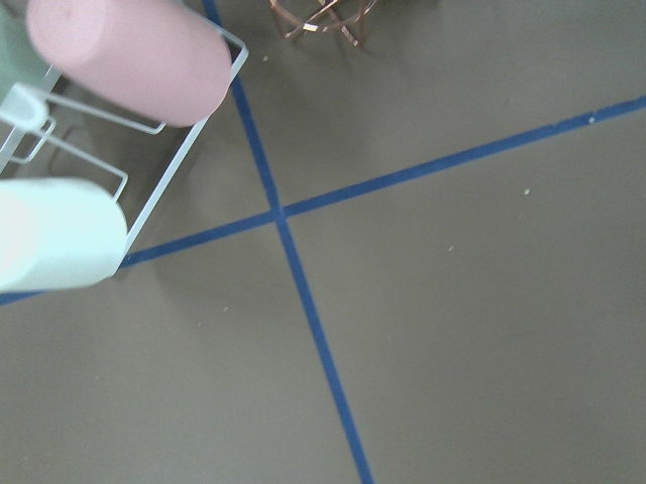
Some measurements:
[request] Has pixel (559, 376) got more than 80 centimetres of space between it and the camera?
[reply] nope
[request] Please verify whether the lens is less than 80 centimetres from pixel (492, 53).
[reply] yep
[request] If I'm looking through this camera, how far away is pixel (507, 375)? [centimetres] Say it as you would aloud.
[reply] thirty-eight centimetres
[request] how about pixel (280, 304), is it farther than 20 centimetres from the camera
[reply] yep
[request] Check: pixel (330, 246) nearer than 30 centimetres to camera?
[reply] nope
